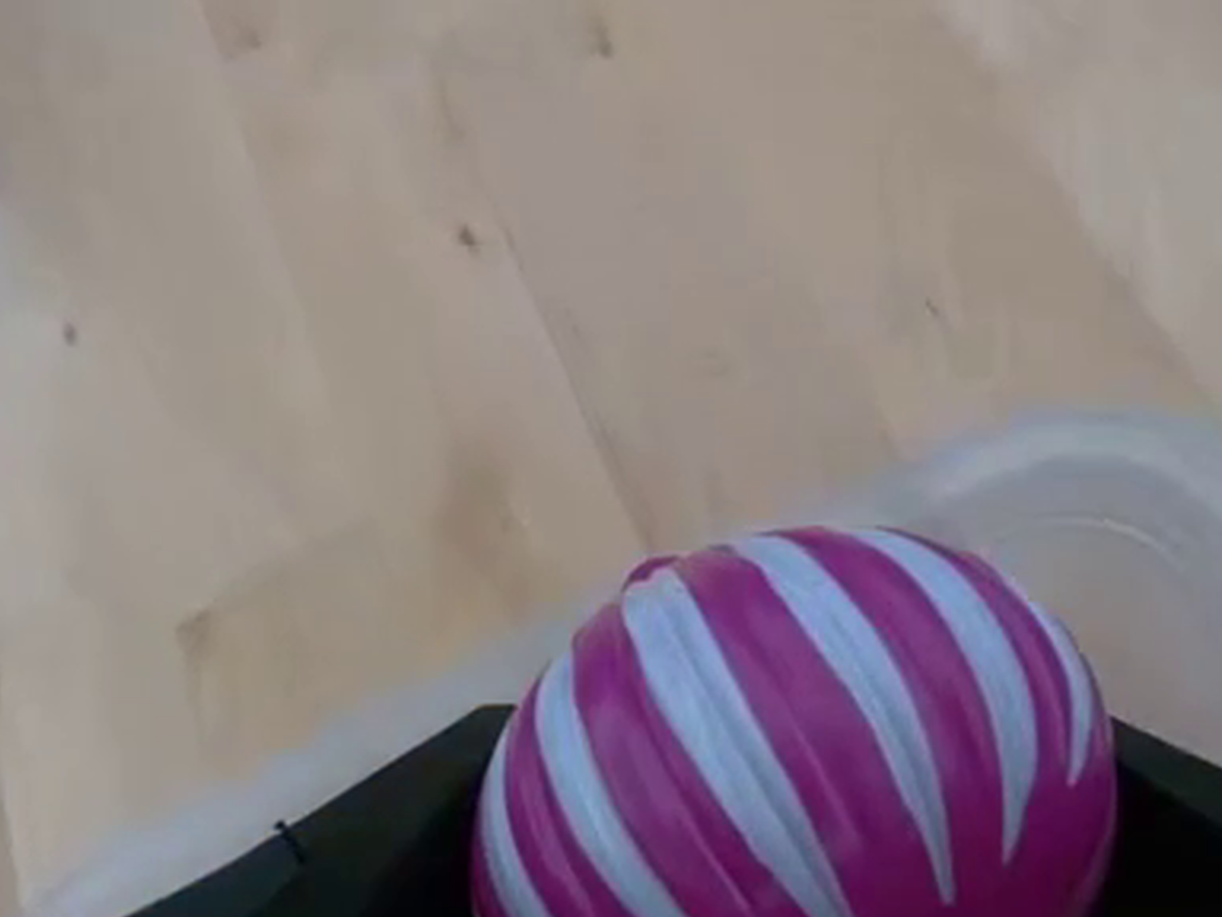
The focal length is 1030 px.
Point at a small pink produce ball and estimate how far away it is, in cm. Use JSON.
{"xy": [803, 788], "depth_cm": 6.5}
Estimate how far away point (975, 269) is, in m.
0.18
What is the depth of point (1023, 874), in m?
0.07
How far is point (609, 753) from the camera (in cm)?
6.8
